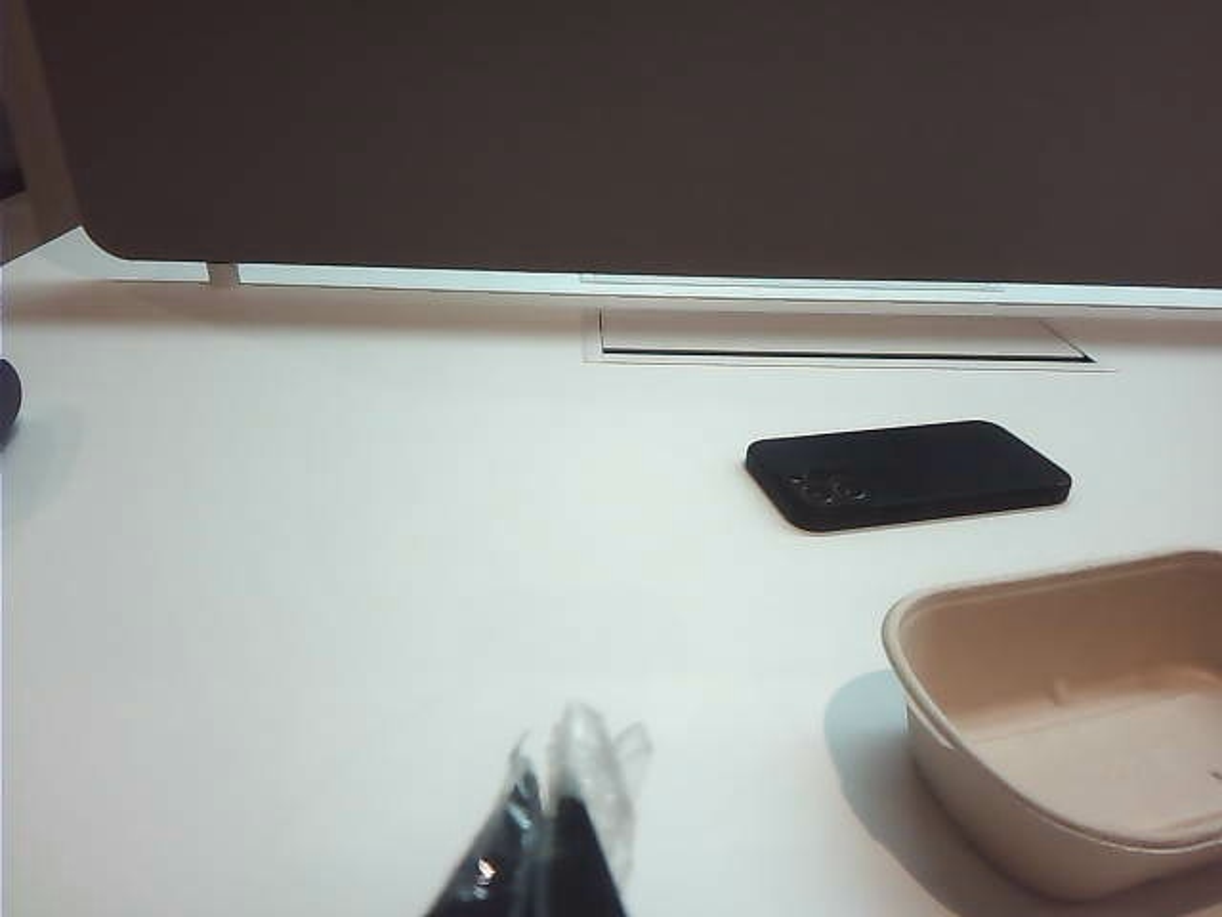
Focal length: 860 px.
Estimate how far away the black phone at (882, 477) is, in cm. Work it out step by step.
Physical size ~ 17.0 cm
Edges: (762, 488), (1055, 462)
Size in pixels = sqrt((1055 - 762)**2 + (488 - 462)**2) = 294 px
Depth = focal length * physical size / size in pixels = 860 * 17.0 / 294 = 49.7 cm
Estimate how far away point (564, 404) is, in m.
0.554
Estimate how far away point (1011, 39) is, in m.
0.639
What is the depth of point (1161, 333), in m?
0.721
